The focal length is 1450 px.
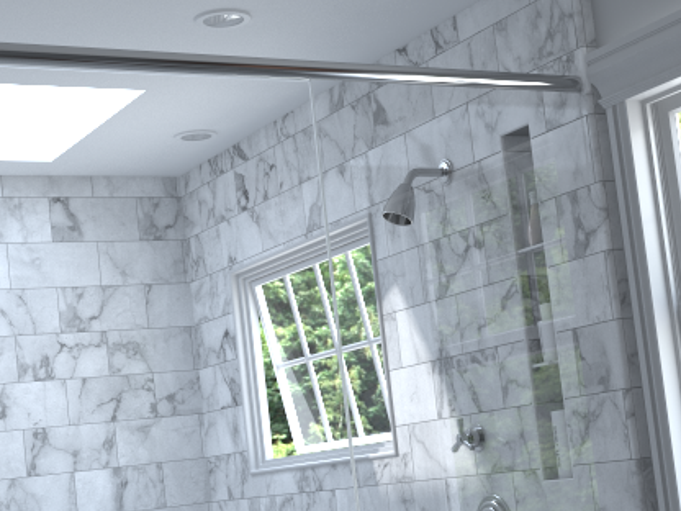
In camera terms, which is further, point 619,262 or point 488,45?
point 488,45

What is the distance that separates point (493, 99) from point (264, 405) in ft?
6.37

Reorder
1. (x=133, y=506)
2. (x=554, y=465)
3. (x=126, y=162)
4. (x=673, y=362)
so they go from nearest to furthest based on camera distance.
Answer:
(x=673, y=362), (x=554, y=465), (x=133, y=506), (x=126, y=162)

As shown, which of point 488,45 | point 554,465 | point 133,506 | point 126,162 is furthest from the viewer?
point 126,162

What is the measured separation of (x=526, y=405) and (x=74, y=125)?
9.42ft

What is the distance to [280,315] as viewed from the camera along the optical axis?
739 centimetres

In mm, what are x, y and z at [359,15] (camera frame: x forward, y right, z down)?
(3793, 51, -620)

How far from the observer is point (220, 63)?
2950 mm

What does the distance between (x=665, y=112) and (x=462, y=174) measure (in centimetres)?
389

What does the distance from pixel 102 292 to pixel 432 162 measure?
1.81 metres

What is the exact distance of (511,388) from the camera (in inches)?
253

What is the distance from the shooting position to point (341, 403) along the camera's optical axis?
6.99m

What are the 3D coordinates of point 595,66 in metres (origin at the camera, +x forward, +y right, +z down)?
(3.34, 0.59, -0.44)

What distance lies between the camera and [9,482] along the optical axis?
6.74 meters

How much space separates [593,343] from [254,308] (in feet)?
6.05

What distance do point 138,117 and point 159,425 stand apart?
1.57 meters

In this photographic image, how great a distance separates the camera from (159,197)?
8.04m

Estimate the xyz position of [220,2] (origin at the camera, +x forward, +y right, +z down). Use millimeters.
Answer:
(3591, -288, -613)

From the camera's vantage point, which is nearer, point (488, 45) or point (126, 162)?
point (488, 45)

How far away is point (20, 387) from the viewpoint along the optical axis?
7.05 meters

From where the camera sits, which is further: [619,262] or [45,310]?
[45,310]

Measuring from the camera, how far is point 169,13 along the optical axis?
143 inches

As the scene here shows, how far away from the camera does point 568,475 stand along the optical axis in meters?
6.16
